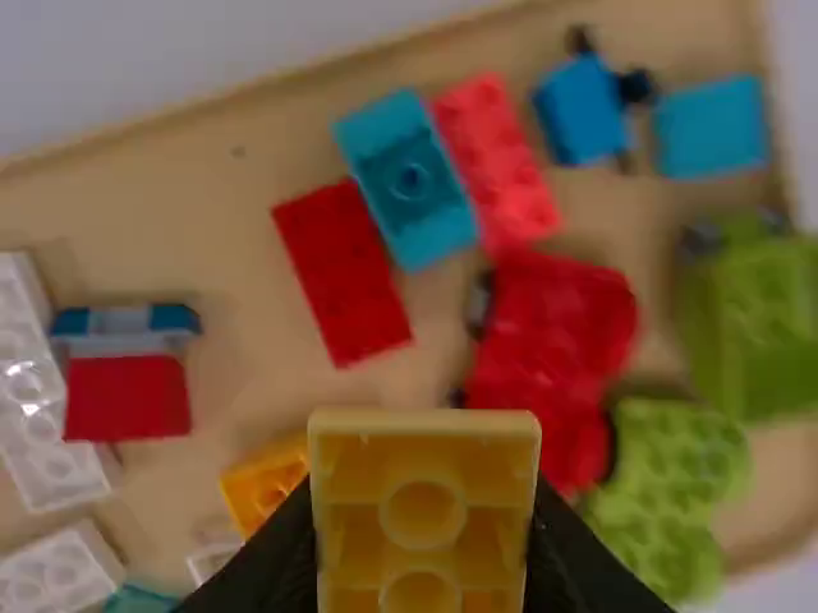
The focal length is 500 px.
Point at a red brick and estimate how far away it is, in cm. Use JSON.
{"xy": [343, 271], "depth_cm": 18.3}
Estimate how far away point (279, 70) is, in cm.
18.2
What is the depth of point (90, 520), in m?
0.21
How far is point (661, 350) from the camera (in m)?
0.22
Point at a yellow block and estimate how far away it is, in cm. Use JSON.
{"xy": [423, 475], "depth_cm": 7.1}
